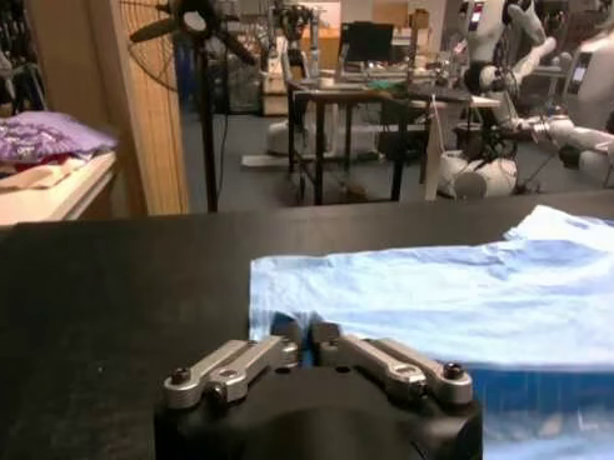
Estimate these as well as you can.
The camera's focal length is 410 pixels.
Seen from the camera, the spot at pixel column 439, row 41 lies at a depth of 755 centimetres.
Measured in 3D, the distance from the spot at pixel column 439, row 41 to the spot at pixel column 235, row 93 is 399 centimetres.
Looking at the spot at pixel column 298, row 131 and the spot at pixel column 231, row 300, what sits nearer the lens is the spot at pixel column 231, row 300.
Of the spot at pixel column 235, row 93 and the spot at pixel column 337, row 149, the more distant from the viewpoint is the spot at pixel column 235, row 93.
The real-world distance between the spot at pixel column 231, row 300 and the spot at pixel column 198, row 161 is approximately 360 centimetres.
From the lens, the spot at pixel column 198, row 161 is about 379 centimetres away.
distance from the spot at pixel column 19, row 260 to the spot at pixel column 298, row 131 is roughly 364 centimetres
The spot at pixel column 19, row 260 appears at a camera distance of 45 centimetres.
